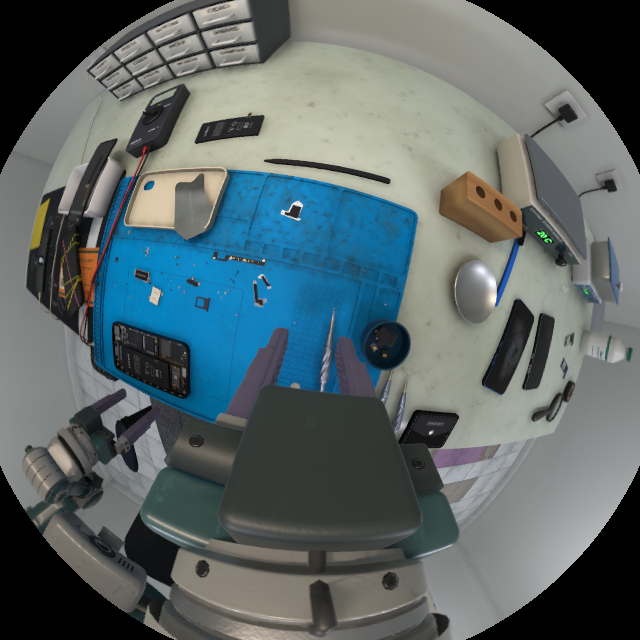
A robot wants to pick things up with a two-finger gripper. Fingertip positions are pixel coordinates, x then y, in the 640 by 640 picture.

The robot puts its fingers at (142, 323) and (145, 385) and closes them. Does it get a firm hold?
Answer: Yes

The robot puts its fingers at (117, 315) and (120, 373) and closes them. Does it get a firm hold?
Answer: No

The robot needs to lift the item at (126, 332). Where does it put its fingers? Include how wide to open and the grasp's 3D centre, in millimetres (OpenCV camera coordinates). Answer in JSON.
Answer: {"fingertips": [[146, 325], [148, 387]], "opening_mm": 90, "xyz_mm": [-232, 50, 213]}

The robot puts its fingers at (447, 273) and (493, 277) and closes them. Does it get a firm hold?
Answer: Yes

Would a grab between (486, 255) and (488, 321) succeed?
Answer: No

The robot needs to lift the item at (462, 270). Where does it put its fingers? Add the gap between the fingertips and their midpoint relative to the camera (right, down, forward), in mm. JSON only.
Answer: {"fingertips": [[472, 256], [472, 326]], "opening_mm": 90, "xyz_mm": [196, -36, 220]}

